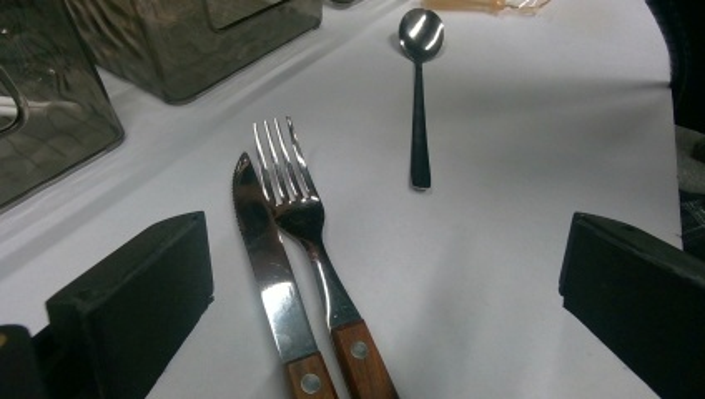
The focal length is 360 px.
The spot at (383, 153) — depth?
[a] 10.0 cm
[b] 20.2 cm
[b] 20.2 cm
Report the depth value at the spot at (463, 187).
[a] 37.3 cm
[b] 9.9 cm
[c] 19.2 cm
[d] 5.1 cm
[c] 19.2 cm
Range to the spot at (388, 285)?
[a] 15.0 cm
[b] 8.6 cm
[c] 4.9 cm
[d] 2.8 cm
[a] 15.0 cm
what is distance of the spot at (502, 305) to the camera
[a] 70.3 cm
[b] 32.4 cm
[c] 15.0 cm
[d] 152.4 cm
[c] 15.0 cm
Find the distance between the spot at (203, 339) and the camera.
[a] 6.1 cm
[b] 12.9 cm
[b] 12.9 cm
